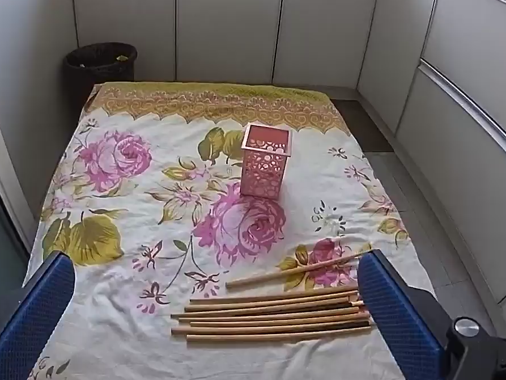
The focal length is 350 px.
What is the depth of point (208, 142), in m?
0.714
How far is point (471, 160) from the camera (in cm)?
78.0
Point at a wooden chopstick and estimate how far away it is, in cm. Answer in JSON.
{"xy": [342, 259], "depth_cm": 48.8}
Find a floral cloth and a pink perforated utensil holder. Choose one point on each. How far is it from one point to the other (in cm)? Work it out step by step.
Floral cloth: pixel (147, 208), depth ≈ 56.4 cm
Pink perforated utensil holder: pixel (260, 177), depth ≈ 57.6 cm
Difference across the image ≈ 19.3 cm
Depth difference = 57.6 - 56.4 = 1.2 cm
Straight-line distance = sqrt(difference across the image^2 + depth difference^2) = sqrt(19.3^2 + 1.2^2) = 19.3 cm
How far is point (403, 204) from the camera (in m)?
1.043
